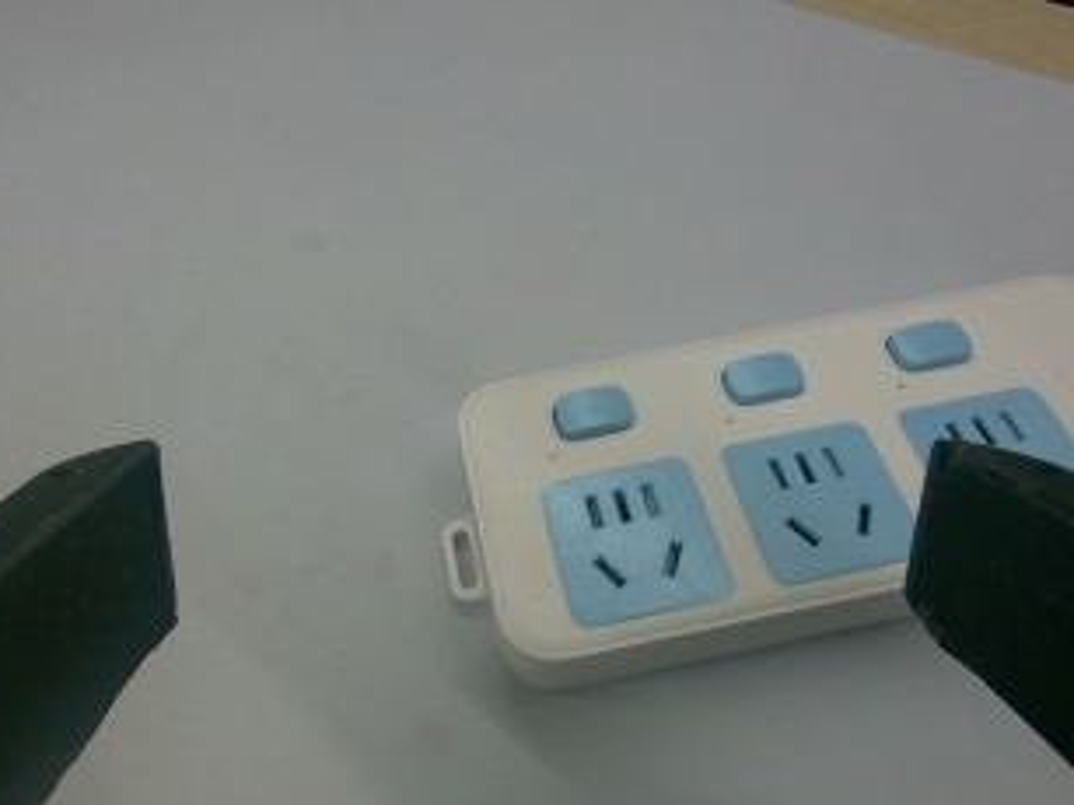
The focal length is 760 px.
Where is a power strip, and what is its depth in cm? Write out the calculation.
Pixel: (697, 474)
Opposite edges: (796, 327), (856, 625)
Apparent size = √((856 - 796)² + (625 - 327)²) = 304 px
Physical size ≈ 7.3 cm
Depth = focal length × physical size / apparent size = 760 × 7.3 / 304 = 18.2 cm
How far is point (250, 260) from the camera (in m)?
0.264
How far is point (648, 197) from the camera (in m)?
0.266
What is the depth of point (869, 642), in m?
0.176
